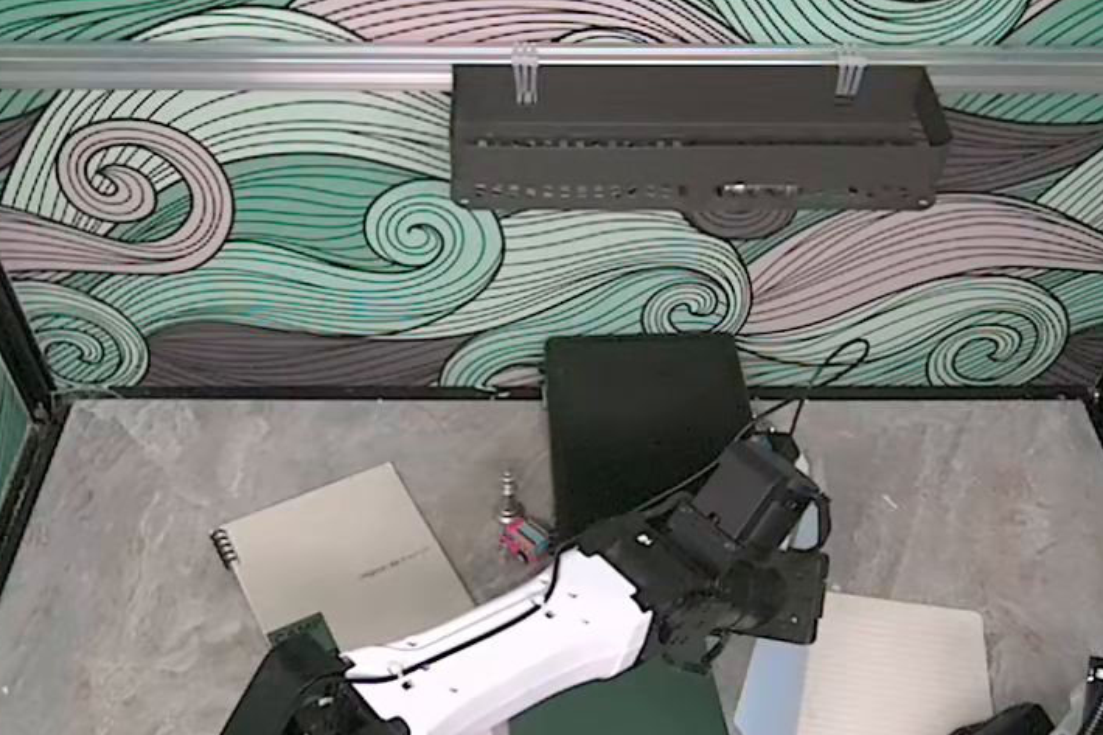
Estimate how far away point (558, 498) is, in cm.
108.1
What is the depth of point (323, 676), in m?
0.540
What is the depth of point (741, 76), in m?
0.966
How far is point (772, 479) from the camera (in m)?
0.680
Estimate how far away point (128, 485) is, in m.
1.162
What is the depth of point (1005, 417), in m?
1.226
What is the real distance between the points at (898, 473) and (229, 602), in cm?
68.8
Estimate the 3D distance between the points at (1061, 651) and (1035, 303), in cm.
39.4
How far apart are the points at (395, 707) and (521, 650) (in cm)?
8.5
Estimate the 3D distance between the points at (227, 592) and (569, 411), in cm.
38.2
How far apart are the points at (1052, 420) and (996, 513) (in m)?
0.160
